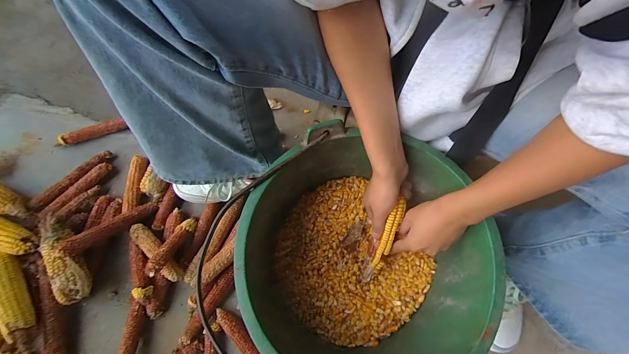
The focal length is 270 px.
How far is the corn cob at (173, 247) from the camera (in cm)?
49.6
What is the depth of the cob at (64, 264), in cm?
48.9
